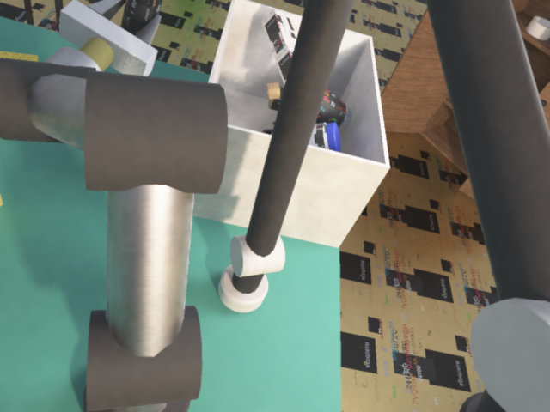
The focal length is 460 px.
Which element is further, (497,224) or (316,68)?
(316,68)

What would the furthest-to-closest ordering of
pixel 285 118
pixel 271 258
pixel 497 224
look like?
pixel 271 258 → pixel 285 118 → pixel 497 224

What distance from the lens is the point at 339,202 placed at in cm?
78.0

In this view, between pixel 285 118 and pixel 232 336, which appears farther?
pixel 232 336

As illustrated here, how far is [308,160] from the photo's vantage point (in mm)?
715

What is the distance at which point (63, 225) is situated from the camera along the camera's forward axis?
0.75m

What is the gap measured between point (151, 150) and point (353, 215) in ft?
1.64

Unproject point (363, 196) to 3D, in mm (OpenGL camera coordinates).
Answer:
(147, 15, -767)

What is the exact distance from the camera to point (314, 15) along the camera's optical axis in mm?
431

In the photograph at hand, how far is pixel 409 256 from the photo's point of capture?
1.83 meters

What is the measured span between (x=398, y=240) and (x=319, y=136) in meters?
1.15

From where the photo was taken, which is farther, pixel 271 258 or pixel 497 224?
pixel 271 258

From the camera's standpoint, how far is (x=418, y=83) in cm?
211.7

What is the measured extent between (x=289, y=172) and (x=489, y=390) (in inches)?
13.70

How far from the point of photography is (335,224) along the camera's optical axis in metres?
0.82

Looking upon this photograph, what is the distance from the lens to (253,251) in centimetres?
64.3

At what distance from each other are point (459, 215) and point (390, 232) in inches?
15.68

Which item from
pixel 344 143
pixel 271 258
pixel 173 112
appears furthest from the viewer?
pixel 344 143

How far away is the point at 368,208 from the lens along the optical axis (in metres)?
1.94

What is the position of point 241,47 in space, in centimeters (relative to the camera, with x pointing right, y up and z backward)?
(-7.4, 34.6, -101.1)

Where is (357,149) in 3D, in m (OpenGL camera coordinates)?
(0.157, 0.106, -0.875)

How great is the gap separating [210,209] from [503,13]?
0.62 m

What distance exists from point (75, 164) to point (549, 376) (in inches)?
31.81
